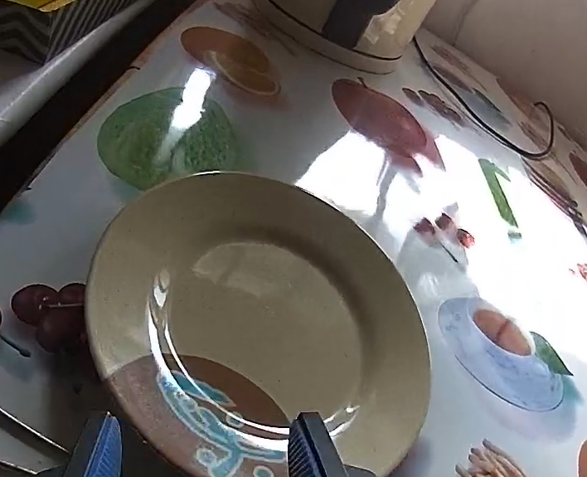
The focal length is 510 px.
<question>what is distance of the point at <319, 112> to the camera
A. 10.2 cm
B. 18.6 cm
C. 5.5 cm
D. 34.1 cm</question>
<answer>D</answer>
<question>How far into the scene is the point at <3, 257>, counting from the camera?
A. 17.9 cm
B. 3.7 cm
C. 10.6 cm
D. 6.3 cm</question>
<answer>A</answer>
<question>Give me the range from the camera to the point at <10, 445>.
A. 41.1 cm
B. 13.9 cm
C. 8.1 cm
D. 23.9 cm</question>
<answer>B</answer>
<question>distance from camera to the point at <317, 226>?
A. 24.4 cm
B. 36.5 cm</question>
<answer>A</answer>
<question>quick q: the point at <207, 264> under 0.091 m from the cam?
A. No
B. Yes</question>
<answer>A</answer>
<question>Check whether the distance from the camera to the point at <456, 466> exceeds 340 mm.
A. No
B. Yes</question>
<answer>A</answer>
